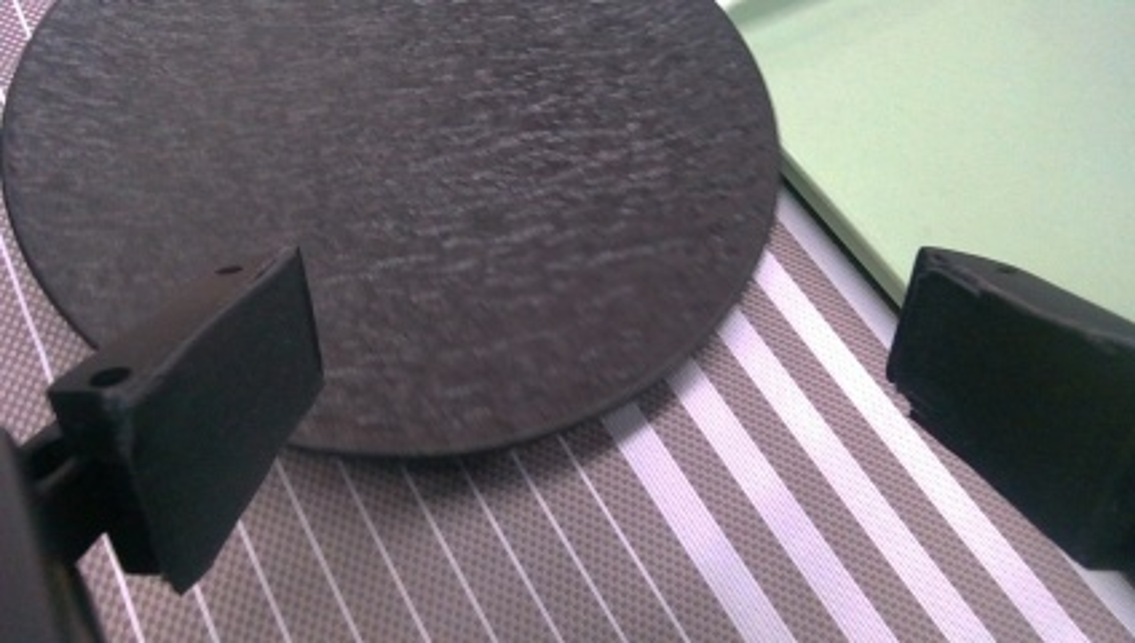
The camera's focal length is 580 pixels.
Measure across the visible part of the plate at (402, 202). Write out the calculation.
Physical size ≈ 18.8 cm
Edges: (14, 227), (769, 227)
Size in pixels = 769 - 14 = 755 px
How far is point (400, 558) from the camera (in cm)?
13.5
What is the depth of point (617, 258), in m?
0.165
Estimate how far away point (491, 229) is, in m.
0.168
